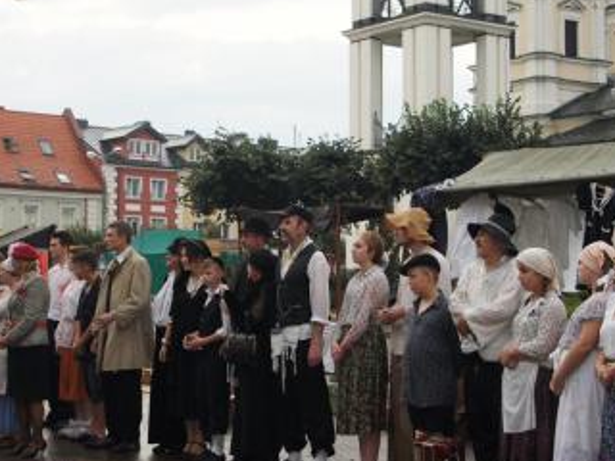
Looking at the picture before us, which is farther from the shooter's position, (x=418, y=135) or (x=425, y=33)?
(x=425, y=33)

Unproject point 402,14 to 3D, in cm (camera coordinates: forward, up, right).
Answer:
(5734, 1008, 442)

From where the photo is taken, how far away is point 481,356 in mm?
8474

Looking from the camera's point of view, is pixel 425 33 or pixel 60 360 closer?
pixel 60 360

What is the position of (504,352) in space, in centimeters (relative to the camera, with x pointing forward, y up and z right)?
(800, -79, 127)

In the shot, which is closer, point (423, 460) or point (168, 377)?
point (423, 460)

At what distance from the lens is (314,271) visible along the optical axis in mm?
9383

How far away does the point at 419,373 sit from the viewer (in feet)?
28.0

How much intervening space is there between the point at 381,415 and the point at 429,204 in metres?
4.73

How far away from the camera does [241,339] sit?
9.70m

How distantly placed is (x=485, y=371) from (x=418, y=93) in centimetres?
4919

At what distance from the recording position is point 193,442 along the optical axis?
10664 mm

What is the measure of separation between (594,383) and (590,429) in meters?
0.28

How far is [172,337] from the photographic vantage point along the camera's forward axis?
10799mm

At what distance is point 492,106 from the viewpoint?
57.3 metres

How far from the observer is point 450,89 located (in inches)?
2246

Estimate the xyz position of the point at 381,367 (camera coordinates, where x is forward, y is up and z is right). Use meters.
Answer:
(9.37, -1.05, 0.56)

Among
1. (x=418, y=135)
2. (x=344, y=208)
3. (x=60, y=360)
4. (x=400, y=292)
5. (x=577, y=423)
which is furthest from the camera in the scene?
(x=418, y=135)

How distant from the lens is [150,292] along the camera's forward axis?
10928 millimetres

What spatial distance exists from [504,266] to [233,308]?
8.04ft

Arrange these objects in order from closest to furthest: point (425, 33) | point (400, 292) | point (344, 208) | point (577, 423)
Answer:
1. point (577, 423)
2. point (400, 292)
3. point (344, 208)
4. point (425, 33)

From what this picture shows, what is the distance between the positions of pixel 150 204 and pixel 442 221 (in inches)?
2488

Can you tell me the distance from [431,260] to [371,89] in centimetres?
5136
